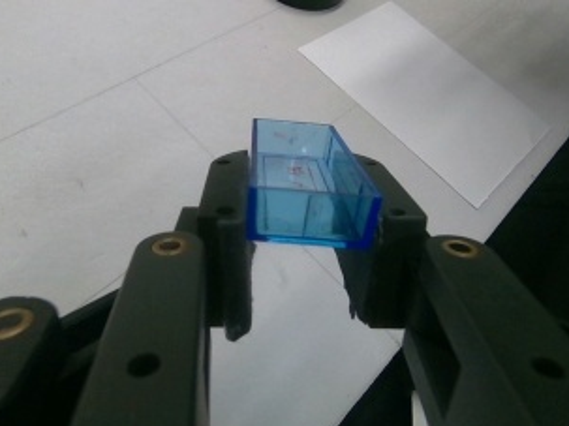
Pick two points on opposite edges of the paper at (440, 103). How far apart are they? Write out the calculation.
Physical size ≈ 14.8 cm
Edge pixels: (350, 23), (513, 168)
Size in the image = √((513 − 350)² + (168 − 23)²) = 218 px
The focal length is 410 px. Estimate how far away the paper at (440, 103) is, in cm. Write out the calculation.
Distance = focal length × physical size ÷ size in the image = 410 × 14.8 ÷ 218 = 27.8 cm
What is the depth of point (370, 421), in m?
0.171
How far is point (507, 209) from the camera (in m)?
0.238
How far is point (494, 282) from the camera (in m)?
0.067
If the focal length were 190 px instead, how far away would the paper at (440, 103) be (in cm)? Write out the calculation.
Distance = focal length × physical size ÷ size in the image = 190 × 14.8 ÷ 218 = 12.9 cm
